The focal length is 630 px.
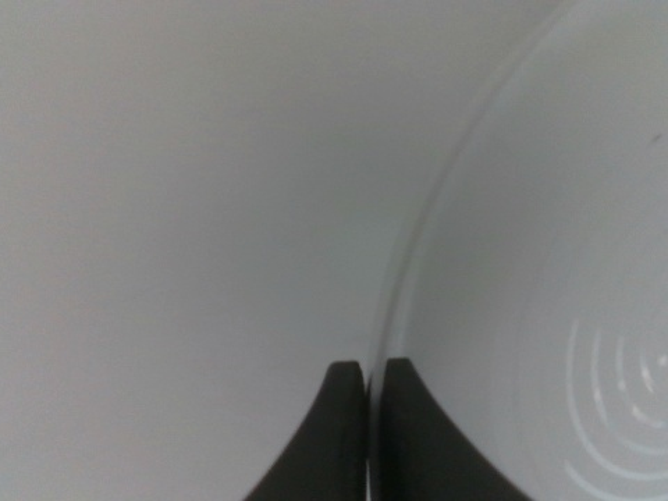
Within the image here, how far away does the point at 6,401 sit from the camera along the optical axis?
0.204 m

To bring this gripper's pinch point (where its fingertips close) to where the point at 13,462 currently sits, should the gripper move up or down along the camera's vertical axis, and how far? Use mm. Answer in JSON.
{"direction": "down", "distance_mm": 37}

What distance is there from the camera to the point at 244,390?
0.756 ft

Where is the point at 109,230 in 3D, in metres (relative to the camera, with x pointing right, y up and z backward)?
(-0.074, 0.007, -0.211)

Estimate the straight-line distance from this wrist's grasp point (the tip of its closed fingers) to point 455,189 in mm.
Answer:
56

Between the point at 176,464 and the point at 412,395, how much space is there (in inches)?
6.00

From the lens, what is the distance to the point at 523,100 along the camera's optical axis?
0.468ft

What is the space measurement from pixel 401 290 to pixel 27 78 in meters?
0.134

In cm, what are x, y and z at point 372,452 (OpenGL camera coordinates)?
(0.7, -3.5, -10.9)

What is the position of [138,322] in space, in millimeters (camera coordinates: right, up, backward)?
(-66, -24, -217)

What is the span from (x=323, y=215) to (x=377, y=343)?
7.5 cm

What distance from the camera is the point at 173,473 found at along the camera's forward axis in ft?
0.742

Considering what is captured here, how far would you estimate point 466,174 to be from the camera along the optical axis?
0.145 metres

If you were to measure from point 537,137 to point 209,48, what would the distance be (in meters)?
0.119

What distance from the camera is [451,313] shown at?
14.9 cm

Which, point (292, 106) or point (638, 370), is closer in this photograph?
point (638, 370)

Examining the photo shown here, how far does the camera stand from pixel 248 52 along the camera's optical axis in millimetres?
216

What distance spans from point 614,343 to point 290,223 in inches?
4.54

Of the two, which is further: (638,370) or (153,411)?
(153,411)

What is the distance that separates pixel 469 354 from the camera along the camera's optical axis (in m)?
0.150

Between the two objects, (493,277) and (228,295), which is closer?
(493,277)

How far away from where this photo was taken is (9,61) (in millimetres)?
197

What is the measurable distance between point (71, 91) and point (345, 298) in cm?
11.6

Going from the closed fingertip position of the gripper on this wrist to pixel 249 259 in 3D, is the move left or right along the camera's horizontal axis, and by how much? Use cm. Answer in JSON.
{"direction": "left", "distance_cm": 3.8}

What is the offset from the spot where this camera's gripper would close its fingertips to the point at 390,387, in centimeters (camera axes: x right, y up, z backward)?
(0.1, 0.8, 1.5)
